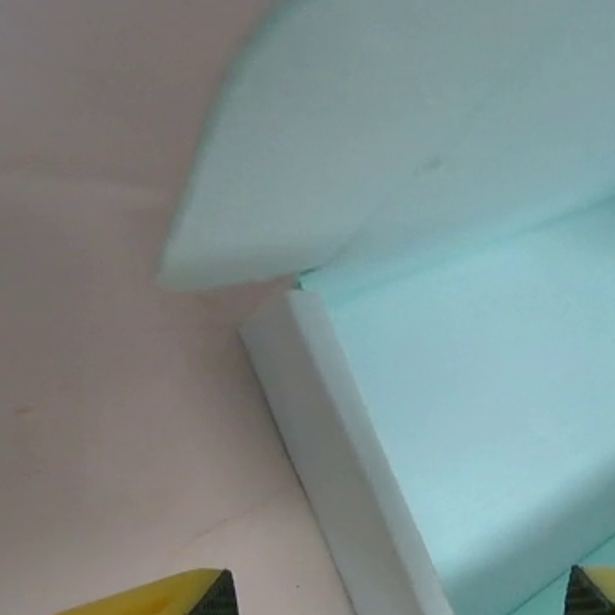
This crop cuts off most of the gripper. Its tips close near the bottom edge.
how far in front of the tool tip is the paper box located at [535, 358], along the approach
~4.6 in.
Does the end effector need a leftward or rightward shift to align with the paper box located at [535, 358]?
Right.
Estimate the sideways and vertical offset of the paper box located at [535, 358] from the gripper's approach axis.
Right: 1.6 in; down: 0.8 in.
